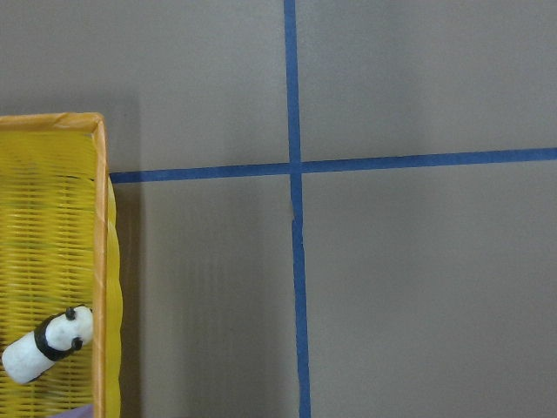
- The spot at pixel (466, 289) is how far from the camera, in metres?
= 0.337
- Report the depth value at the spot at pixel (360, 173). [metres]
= 0.349
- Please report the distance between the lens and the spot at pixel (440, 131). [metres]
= 0.344
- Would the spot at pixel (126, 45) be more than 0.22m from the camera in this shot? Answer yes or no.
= yes
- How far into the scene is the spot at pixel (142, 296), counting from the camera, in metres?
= 0.361
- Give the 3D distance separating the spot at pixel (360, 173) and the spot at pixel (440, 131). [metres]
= 0.076
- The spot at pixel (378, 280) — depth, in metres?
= 0.344
